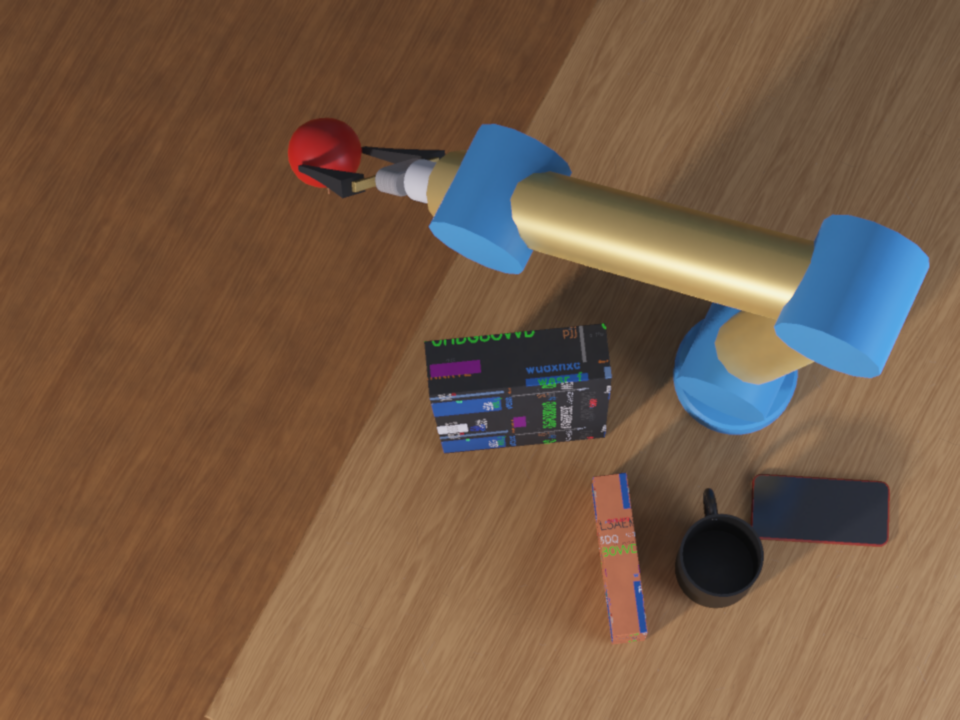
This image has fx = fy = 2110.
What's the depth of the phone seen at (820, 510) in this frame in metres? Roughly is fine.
2.4 m

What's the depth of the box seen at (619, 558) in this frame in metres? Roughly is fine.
2.3 m

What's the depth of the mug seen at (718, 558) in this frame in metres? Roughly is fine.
2.4 m

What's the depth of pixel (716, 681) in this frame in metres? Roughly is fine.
2.4 m

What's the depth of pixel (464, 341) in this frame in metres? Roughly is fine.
2.1 m

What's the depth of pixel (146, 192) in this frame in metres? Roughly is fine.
3.4 m

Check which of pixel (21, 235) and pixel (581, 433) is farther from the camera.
pixel (21, 235)

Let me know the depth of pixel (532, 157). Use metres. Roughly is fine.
2.1 m

